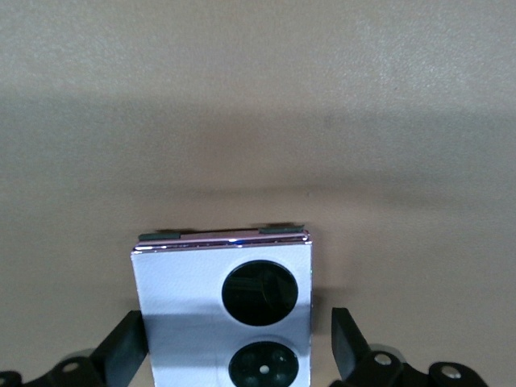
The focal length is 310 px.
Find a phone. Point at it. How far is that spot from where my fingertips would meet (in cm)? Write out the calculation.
Where the fingertips would meet: pixel (240, 315), depth ≈ 16.4 cm
Phone: pixel (224, 296), depth ≈ 13.2 cm
Ahead = object depth - fingertip depth = 13.2 - 16.4 = -3.2 cm
Right of the fingertips ≈ -0.5 cm
Down from the fingertips ≈ -2.0 cm
Distance = √(ahead² + right² + down²) = √((-3.2)² + (-0.5)² + (-2.0)²) = 3.8 cm
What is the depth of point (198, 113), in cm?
12.4
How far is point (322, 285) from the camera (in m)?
0.149
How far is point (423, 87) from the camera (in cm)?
12.4
